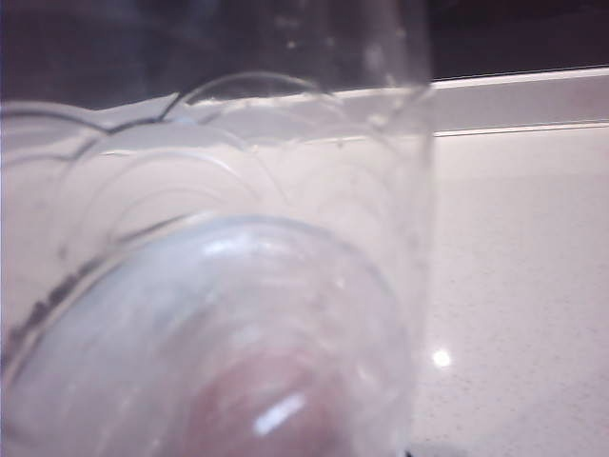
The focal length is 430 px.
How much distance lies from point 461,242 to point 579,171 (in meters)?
0.162

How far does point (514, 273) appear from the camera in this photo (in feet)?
0.900

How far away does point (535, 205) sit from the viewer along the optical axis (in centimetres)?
34.6

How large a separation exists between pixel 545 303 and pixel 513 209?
0.114 m

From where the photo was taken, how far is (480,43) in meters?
0.474

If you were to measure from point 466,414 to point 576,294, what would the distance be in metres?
0.113

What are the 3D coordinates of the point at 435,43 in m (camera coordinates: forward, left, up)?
(0.486, -0.140, 0.205)

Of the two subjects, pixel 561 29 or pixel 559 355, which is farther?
pixel 561 29

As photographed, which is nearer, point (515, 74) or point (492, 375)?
point (492, 375)

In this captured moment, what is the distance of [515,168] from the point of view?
41.1cm

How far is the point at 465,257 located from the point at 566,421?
12.8cm

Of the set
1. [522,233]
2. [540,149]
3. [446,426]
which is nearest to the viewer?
[446,426]

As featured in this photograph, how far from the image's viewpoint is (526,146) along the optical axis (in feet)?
1.493

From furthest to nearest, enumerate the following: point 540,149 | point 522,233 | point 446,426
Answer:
point 540,149
point 522,233
point 446,426

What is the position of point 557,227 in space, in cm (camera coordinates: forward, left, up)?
(31.6, -18.0, 0.0)

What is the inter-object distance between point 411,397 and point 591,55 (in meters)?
0.445

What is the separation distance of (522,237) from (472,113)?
0.740ft

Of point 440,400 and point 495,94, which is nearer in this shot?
point 440,400

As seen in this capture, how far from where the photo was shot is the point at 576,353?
0.215m

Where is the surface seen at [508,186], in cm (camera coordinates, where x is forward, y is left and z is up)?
(38.1, -17.4, 3.6)

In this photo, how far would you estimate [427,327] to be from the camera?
242 millimetres

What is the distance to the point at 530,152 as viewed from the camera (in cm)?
43.9

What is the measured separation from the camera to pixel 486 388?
0.204 meters
